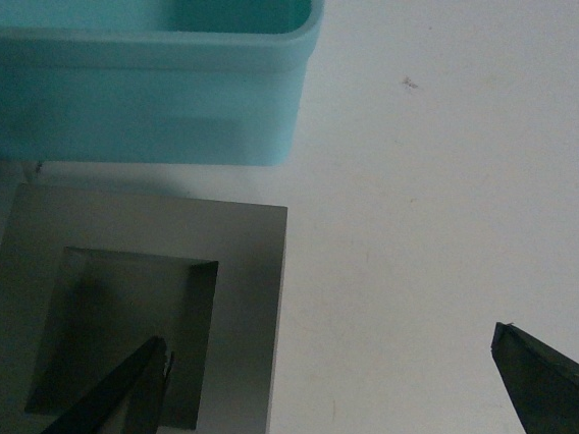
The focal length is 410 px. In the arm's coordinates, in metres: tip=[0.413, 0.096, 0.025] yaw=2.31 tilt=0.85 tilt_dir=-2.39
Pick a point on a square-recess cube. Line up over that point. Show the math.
Square-recess cube: at (245, 306)
Going straight down, the gripper lands at: (296, 364)
Error right in the picture: about -0.020 m
Error up in the picture: about 0.013 m
Picture right, in the arm's axes = (cos(yaw), sin(yaw)) = (cos(2.31), sin(2.31)) = (-0.674, 0.739)
Picture up, in the arm's axes = (-sin(yaw), cos(yaw)) = (-0.739, -0.674)
Move = error right * picture right + error up * picture up = -0.020 * (-0.674, 0.739) + 0.013 * (-0.739, -0.674) = (0.004, -0.024) m
Goal = tip + move = (0.413, 0.096) + (0.004, -0.024) = (0.417, 0.072) m
Distance to move = sqrt(0.004^2 + (-0.024)^2) = 0.024 m
Lined up before the move (within 0.02 m)? 0.024 >= 0.02, so no
